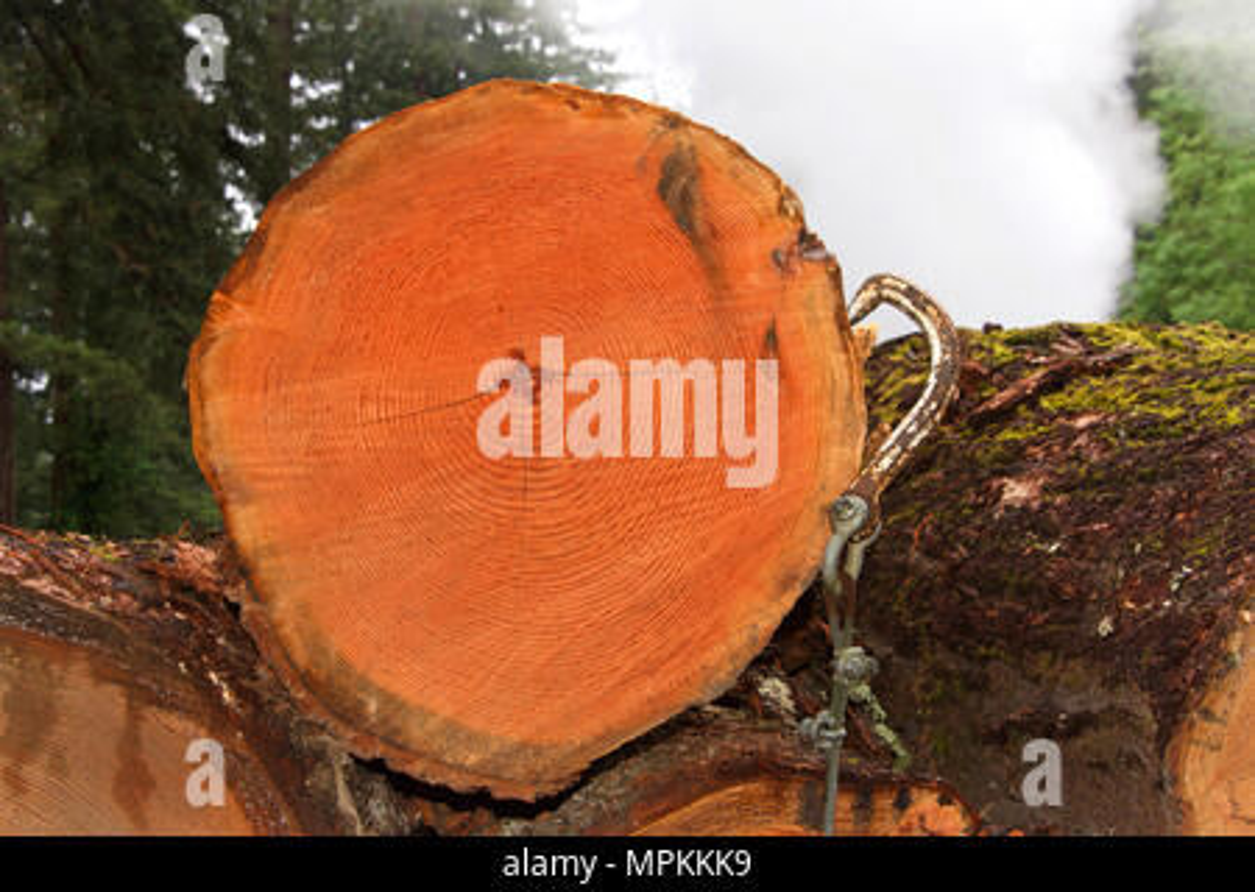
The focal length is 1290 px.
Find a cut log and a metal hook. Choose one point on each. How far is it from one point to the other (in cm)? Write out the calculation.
Cut log: at (522, 522), depth ≈ 135.9 cm
Metal hook: at (865, 511), depth ≈ 134.7 cm
Gap across the image ≈ 35.8 cm
Depth gap = 135.9 - 134.7 = 1.2 cm
Straight-line distance = √(gap across the image² + depth gap²) = √(35.8² + 1.2²) = 35.8 cm
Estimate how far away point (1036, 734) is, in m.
1.48
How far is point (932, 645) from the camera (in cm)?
160.9
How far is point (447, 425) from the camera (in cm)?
134.0
